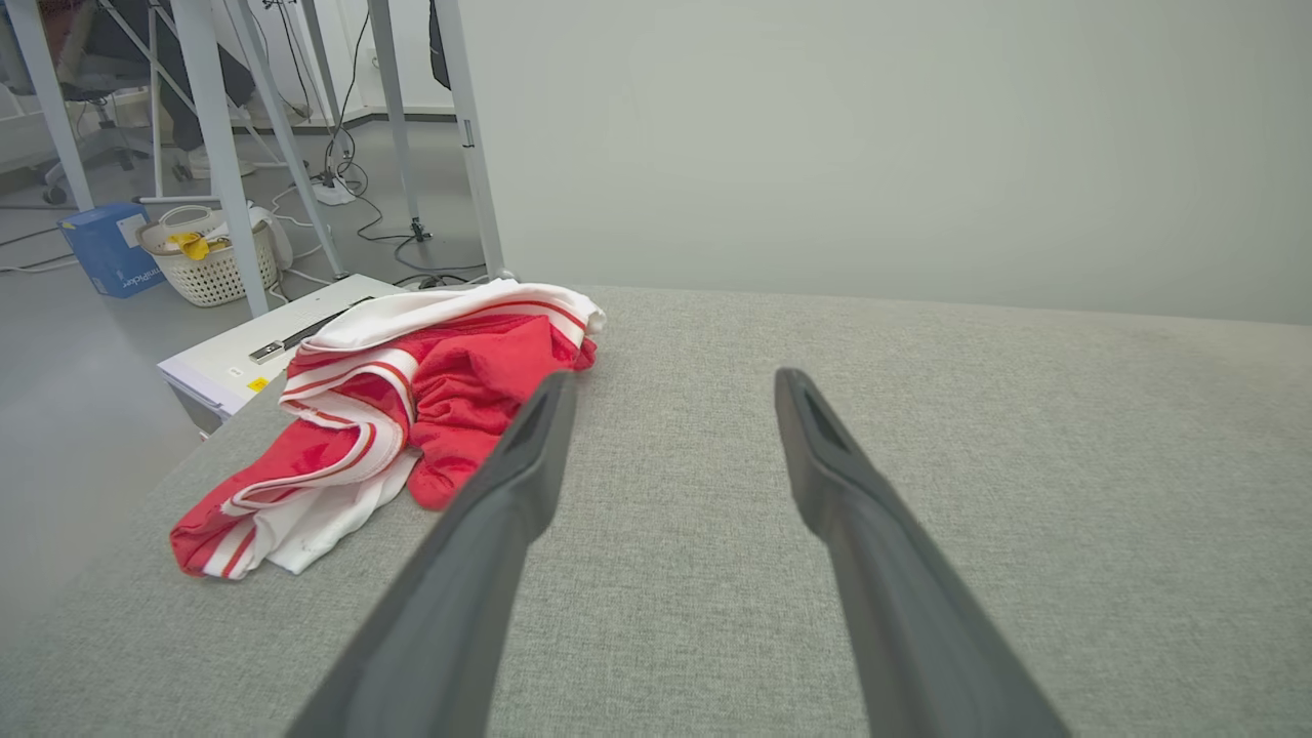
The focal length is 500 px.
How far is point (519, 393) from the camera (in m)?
0.251
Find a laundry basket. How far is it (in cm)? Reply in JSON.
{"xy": [205, 262], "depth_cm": 97.9}
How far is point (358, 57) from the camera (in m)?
2.295
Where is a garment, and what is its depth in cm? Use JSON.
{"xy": [411, 409], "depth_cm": 25.6}
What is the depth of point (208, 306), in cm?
105.2
